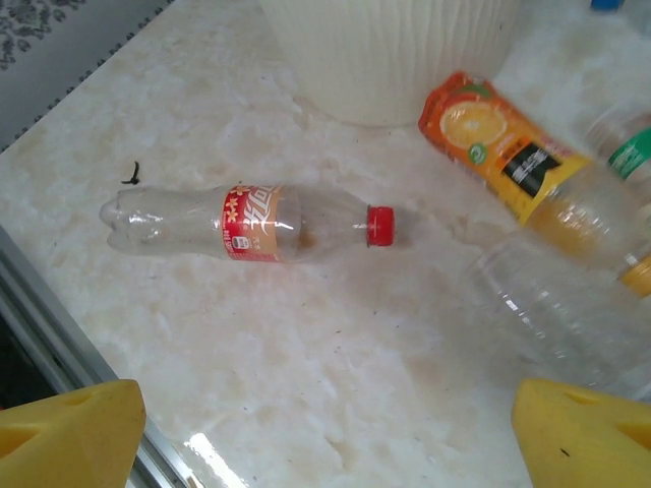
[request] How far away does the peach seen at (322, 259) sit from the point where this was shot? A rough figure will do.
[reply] Can't see any peach
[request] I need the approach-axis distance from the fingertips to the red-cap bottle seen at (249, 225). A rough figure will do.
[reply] 20 cm
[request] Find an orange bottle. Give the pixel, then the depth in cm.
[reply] (498, 142), 28 cm
